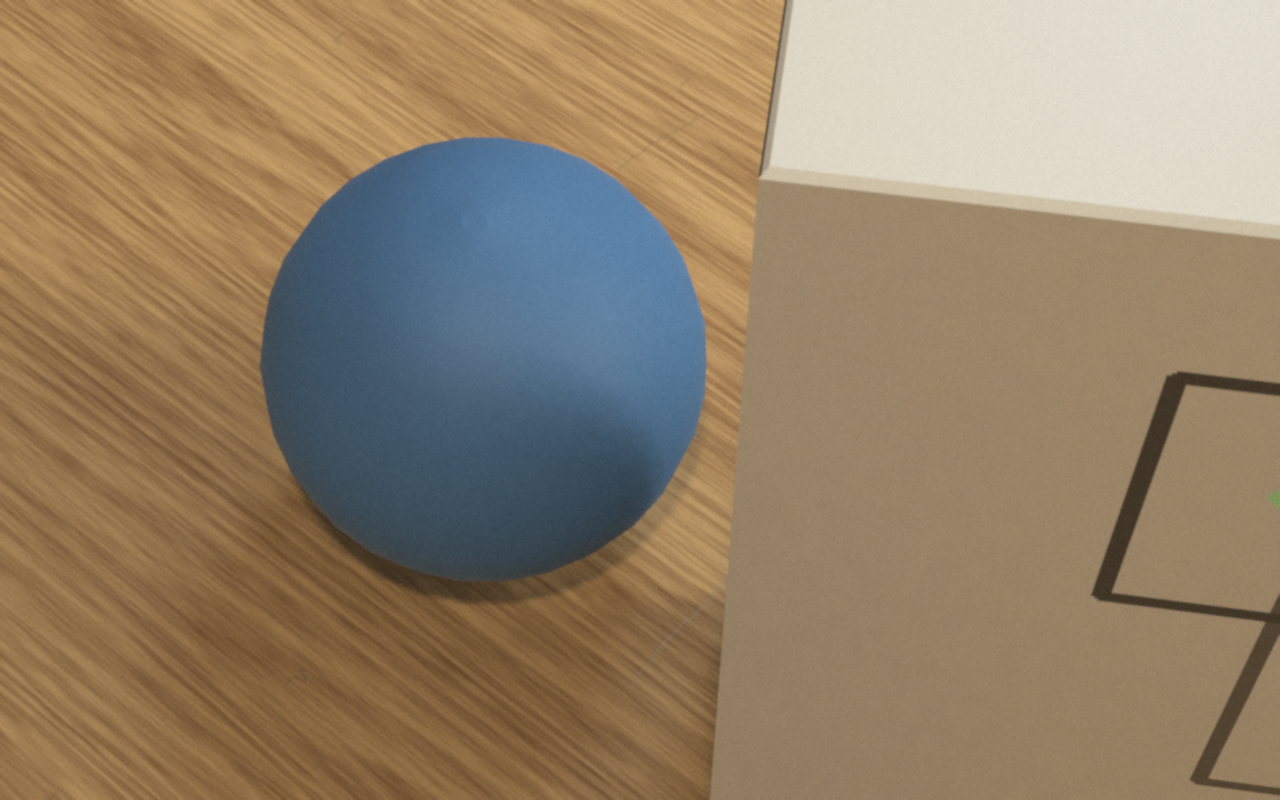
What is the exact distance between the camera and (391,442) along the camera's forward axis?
318mm

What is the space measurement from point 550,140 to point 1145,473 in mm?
216

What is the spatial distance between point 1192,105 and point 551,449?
14.2 cm

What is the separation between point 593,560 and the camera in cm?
36.6

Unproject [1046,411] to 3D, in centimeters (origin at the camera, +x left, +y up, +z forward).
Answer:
(-3.7, -0.1, 21.0)

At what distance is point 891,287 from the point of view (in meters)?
0.199

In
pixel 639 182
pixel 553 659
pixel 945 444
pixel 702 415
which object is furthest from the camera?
pixel 639 182

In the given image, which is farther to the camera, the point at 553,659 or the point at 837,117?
the point at 553,659

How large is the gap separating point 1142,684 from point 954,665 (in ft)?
0.066

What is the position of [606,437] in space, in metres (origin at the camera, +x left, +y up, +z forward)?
(0.005, -0.005, 0.322)

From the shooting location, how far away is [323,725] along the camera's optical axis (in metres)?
0.350

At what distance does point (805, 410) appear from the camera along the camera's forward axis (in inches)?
8.49

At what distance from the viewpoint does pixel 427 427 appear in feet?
1.037

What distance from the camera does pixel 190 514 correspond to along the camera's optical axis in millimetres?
371

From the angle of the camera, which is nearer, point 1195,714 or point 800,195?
point 800,195

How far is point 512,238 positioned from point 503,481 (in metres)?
0.034

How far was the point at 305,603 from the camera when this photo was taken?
1.187ft

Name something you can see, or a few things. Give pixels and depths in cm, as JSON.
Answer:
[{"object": "ball", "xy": [483, 359], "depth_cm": 31.4}]
